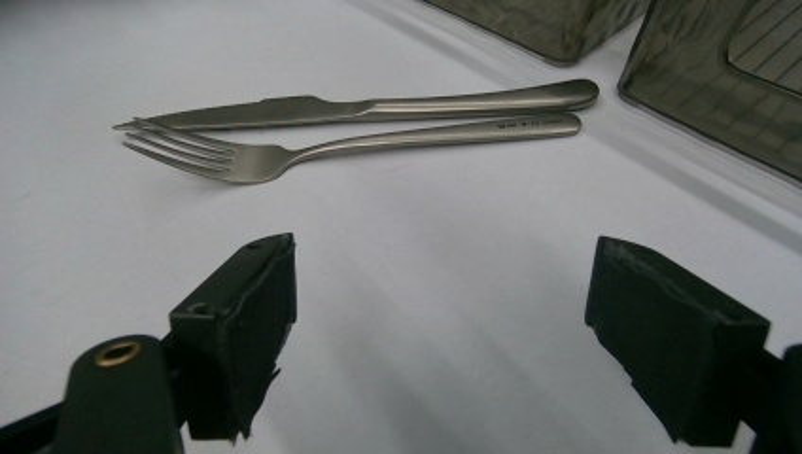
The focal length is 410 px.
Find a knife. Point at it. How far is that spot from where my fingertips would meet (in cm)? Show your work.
Where the fingertips would meet: pixel (433, 251), depth ≈ 11.2 cm
Knife: pixel (572, 95), depth ≈ 19.0 cm
Ahead = object depth - fingertip depth = 19.0 - 11.2 = 7.8 cm
Right of the fingertips ≈ 7.1 cm
Down from the fingertips ≈ -6.8 cm
Distance = √(ahead² + right² + down²) = √(7.8² + 7.1² + (-6.8)²) = 12.5 cm
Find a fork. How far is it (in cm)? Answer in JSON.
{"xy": [235, 163], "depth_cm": 18.5}
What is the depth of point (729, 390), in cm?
6.4
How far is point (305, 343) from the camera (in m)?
0.14
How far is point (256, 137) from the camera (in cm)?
19.6
